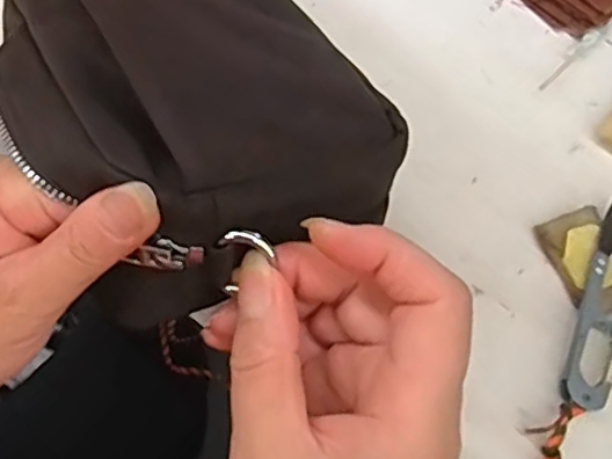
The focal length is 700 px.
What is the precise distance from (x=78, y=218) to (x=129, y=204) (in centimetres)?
2.3

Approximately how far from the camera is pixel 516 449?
326 millimetres

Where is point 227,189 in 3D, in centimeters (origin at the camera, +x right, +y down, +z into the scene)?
(-2.6, -1.3, 22.3)

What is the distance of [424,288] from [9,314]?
0.126m

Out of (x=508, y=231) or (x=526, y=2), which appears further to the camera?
(x=526, y=2)

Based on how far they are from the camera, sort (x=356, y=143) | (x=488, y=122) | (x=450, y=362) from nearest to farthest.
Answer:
(x=450, y=362) → (x=356, y=143) → (x=488, y=122)

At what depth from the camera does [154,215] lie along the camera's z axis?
0.208 m

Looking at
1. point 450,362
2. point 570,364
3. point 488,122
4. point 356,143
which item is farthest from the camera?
point 488,122

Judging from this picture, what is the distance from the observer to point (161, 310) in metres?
0.246

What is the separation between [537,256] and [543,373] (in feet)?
0.176

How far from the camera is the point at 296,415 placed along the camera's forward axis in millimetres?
214

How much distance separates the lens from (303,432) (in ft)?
0.699

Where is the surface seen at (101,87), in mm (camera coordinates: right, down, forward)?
(-72, -50, 232)

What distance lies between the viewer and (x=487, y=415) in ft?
1.092

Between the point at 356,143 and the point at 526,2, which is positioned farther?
the point at 526,2

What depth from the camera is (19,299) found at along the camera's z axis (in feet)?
0.704

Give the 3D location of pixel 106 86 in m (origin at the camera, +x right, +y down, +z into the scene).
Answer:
(-0.070, -0.050, 0.232)

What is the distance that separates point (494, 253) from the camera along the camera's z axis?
354 millimetres

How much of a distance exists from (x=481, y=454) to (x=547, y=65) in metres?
0.203

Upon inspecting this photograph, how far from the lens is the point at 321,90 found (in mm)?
262

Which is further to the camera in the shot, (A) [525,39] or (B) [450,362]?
(A) [525,39]

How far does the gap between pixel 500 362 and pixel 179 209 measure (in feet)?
0.617

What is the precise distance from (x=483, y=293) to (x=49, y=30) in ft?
0.753
